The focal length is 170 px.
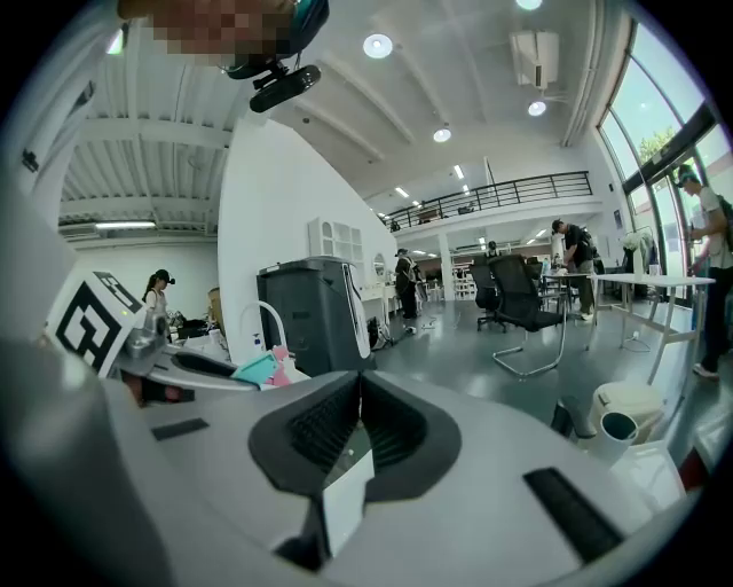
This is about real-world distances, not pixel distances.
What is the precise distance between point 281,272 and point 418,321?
2754mm

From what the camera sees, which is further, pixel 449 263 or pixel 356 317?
pixel 449 263

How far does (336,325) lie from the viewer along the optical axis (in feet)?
3.520

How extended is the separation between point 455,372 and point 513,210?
16.365ft

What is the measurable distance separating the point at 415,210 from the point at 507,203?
3158 mm

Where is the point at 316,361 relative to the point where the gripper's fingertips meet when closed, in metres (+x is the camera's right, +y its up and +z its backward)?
(-0.289, -0.384, -0.881)

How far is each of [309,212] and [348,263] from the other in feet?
5.196

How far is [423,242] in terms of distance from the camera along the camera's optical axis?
19.229ft

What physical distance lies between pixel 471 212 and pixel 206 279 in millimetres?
7153

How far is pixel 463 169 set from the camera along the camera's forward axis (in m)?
4.936

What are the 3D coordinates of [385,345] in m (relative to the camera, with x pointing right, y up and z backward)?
(0.249, -0.699, -2.100)

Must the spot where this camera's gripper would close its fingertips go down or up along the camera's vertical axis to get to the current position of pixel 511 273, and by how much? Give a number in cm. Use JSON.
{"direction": "up", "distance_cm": 18.4}

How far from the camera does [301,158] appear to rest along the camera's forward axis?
2.228 m

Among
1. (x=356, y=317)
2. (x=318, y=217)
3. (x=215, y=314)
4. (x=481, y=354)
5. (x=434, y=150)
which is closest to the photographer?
(x=356, y=317)

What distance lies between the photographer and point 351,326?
3.947 ft

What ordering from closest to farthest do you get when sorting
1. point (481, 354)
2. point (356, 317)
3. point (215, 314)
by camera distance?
point (356, 317) → point (481, 354) → point (215, 314)

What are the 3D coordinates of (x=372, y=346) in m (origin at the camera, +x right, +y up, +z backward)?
(0.088, -0.687, -2.027)

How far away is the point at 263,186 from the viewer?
1300 mm

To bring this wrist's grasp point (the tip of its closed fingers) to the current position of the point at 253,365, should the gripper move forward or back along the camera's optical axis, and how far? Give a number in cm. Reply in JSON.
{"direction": "forward", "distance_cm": 4.7}

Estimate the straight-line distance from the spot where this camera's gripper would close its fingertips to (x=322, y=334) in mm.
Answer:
942

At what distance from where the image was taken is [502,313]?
1.342 m

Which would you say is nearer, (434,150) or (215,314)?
(215,314)

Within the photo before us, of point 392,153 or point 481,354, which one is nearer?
point 481,354

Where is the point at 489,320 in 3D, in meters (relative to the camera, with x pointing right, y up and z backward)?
(1.953, -0.481, -2.364)

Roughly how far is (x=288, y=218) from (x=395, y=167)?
532.8cm

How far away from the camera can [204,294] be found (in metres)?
2.953

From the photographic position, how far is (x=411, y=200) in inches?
268.02
